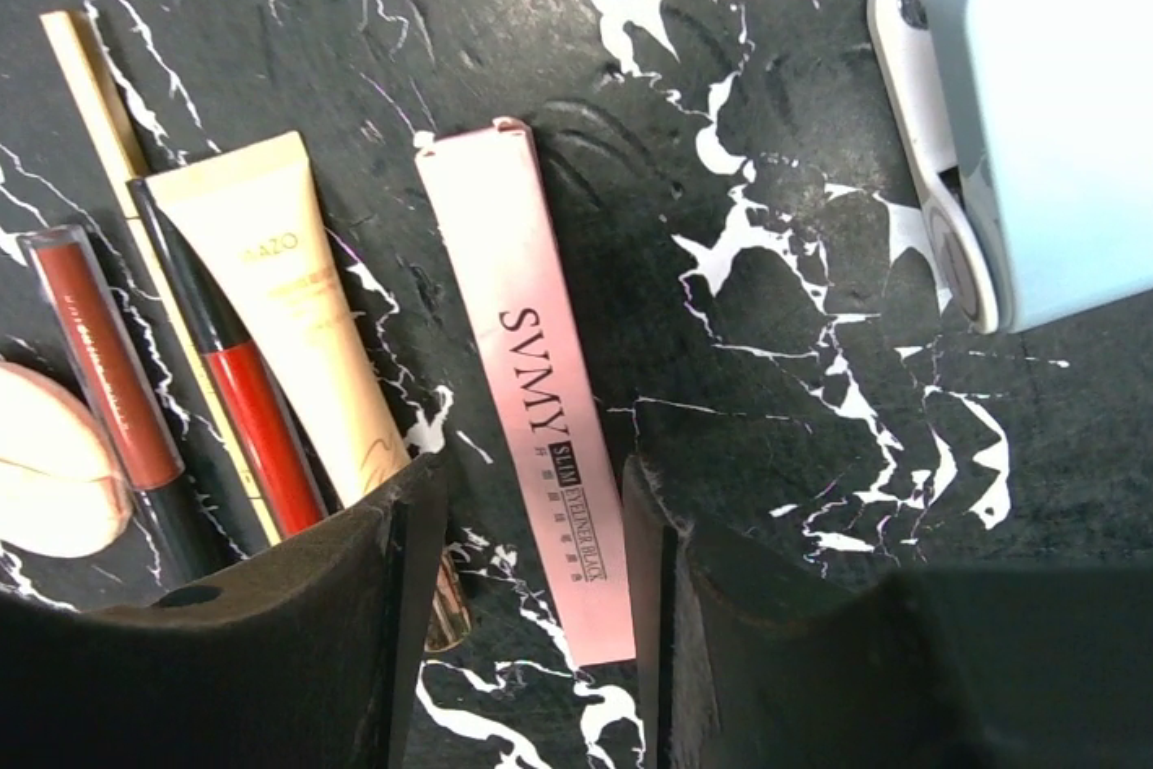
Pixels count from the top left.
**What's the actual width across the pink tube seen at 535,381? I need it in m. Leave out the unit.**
0.020

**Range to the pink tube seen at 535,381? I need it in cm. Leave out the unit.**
14.3

